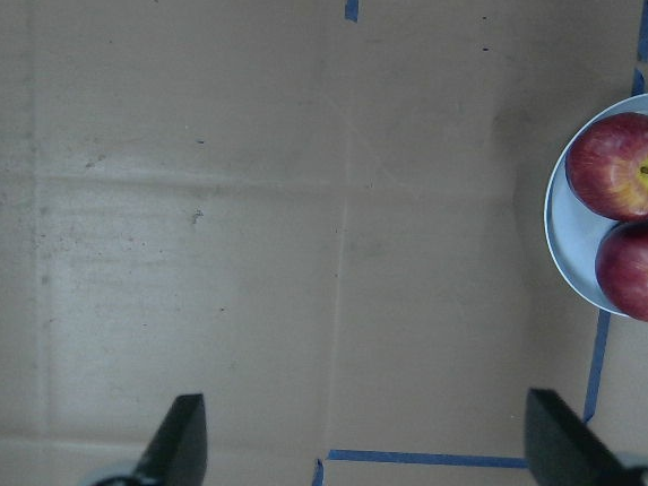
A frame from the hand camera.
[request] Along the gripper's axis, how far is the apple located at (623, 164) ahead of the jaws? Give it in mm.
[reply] The apple located at (623, 164) is 211 mm ahead.
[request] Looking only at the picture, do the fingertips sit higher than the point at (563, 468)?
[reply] Yes.
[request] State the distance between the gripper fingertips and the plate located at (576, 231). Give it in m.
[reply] Approximately 0.343 m.
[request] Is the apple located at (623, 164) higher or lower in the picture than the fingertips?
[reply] The apple located at (623, 164) is higher in the picture.
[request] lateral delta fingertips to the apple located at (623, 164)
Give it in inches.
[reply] Best guess: 7.7 in to the right.
